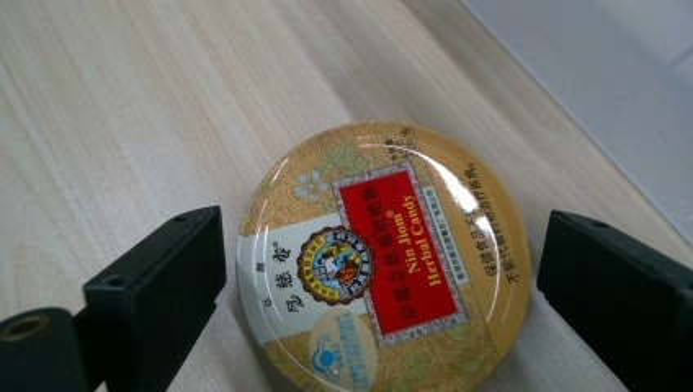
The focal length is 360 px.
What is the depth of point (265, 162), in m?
0.117
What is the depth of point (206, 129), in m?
0.121
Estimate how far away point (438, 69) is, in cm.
12.8
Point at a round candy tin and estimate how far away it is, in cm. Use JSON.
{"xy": [386, 273], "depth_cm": 8.4}
